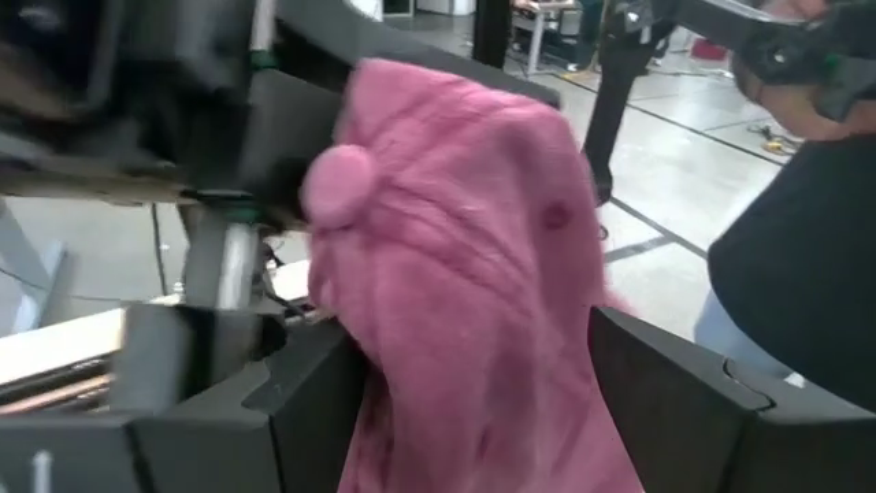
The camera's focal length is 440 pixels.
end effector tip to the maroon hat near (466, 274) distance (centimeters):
2.3
